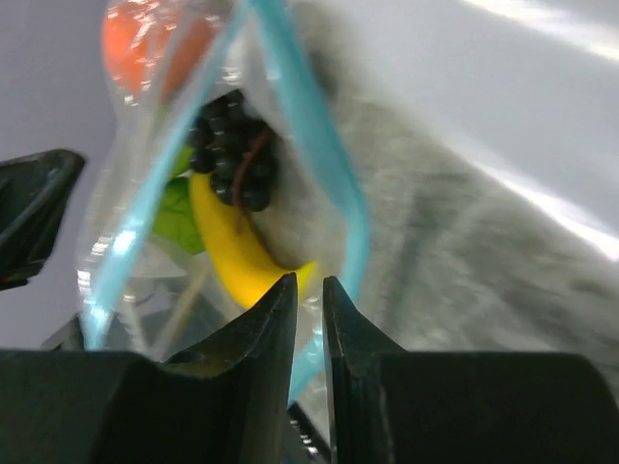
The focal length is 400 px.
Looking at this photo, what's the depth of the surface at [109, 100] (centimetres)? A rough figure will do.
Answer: Estimated at 57 centimetres.
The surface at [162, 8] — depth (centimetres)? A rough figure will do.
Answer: It's about 23 centimetres away.
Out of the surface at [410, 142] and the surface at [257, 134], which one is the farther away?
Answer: The surface at [257, 134], by depth.
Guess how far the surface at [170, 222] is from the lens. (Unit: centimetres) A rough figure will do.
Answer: Roughly 32 centimetres from the viewpoint.
